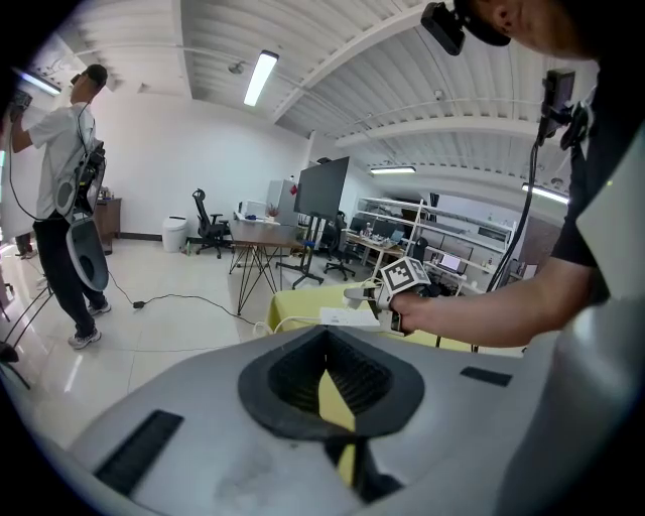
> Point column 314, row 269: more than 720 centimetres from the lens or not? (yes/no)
No
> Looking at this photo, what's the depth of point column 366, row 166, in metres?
Looks like 4.184 metres.
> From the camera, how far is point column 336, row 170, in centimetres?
Point column 336, row 170 sits about 156.5 centimetres away.
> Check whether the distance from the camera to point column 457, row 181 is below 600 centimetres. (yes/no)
Yes
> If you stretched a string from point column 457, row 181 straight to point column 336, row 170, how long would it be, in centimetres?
Around 317.3 centimetres, point to point.
